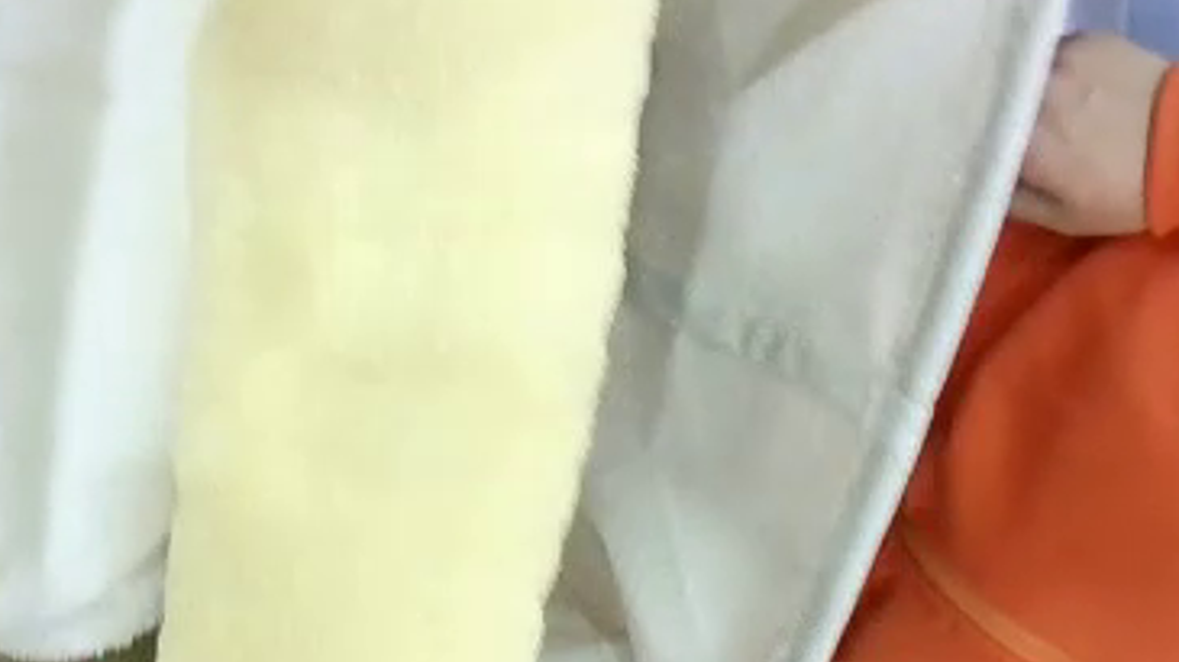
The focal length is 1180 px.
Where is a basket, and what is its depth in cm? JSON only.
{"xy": [812, 211], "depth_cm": 28.6}
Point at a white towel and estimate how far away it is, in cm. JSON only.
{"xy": [72, 469], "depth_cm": 21.5}
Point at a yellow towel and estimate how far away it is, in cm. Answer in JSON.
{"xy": [427, 276], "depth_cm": 18.3}
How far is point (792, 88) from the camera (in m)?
0.283
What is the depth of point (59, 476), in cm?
21.3
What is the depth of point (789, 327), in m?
0.297
